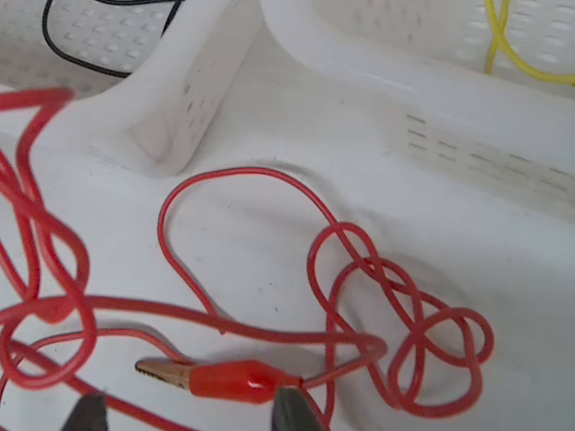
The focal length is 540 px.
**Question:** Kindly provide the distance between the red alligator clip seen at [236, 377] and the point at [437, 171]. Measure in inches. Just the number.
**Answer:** 4.3

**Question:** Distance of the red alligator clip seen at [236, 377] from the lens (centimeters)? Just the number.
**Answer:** 21.4

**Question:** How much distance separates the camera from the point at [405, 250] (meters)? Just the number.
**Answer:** 0.234

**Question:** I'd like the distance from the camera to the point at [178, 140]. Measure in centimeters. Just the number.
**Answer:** 22.2

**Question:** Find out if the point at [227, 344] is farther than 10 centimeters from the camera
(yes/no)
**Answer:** yes

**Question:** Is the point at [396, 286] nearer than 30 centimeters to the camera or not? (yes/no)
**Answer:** yes

